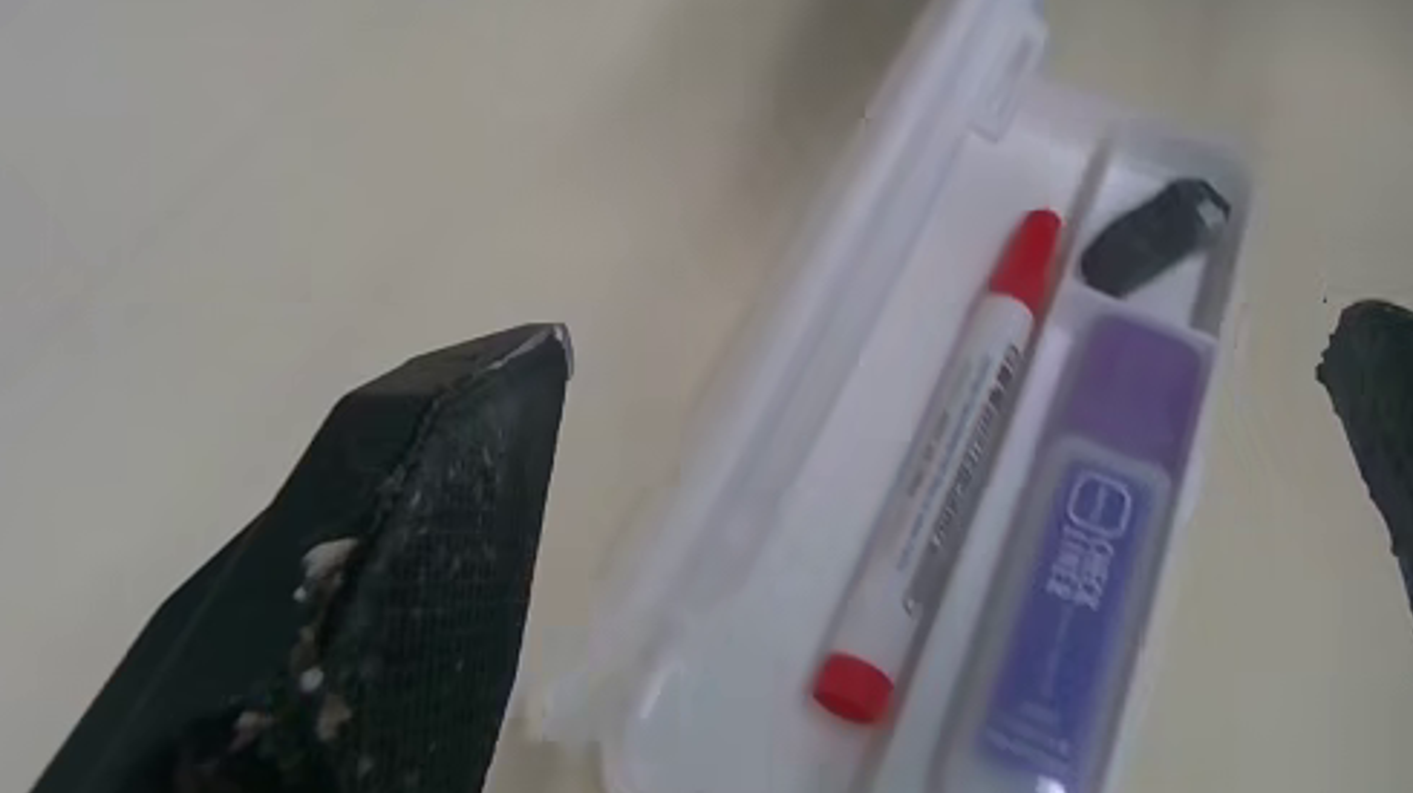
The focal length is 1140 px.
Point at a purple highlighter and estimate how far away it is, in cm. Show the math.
Position in the image: (1028, 745)
Endpoints: (1004, 563), (1145, 605)
Span in the image = sqrt((1145 - 1004)^2 + (605 - 563)^2) = 147 px
Actual span: about 2.8 cm
Depth = focal length * actual span / span in the image = 1140 * 2.8 / 147 = 21.7 cm
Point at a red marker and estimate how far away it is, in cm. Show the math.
Position in the image: (932, 503)
Endpoints: (911, 449), (985, 481)
Span in the image = sqrt((985 - 911)^2 + (481 - 449)^2) = 81 px
Actual span: about 1.7 cm
Depth = focal length * actual span / span in the image = 1140 * 1.7 / 81 = 23.9 cm
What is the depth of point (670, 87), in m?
0.301
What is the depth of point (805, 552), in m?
0.234
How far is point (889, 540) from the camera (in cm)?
23.5
